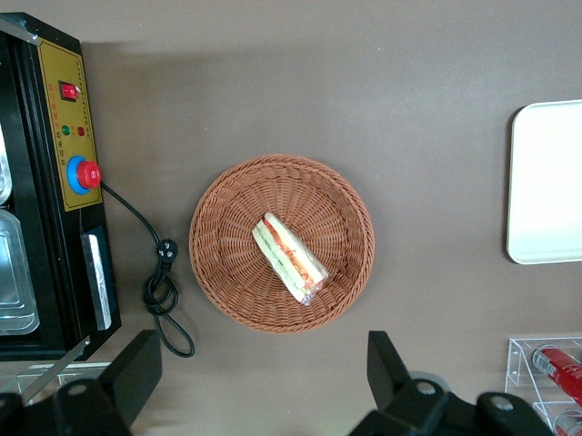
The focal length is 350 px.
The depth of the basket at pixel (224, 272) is 0.605 m.
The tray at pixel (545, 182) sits 0.578 m from the camera.
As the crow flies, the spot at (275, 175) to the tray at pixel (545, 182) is 0.444 m.
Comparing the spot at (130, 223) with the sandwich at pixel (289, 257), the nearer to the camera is the sandwich at pixel (289, 257).
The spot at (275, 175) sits 0.567 m from the camera.
